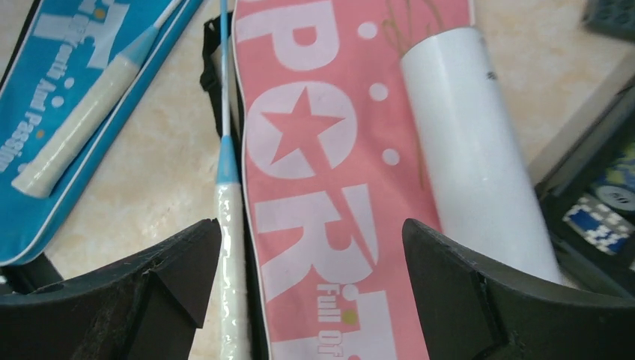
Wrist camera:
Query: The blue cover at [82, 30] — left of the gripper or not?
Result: Yes
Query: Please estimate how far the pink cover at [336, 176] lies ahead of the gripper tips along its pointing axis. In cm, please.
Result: Approximately 10.6 cm
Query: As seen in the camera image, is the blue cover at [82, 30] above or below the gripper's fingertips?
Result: Above
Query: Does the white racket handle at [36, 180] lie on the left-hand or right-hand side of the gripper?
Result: Left
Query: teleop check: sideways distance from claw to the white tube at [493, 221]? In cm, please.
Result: 12.2 cm right
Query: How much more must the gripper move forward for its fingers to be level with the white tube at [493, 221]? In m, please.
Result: Approximately 0.039 m
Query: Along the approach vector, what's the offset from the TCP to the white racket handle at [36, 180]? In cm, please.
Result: Approximately 12.3 cm
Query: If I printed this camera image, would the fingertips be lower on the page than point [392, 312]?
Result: No
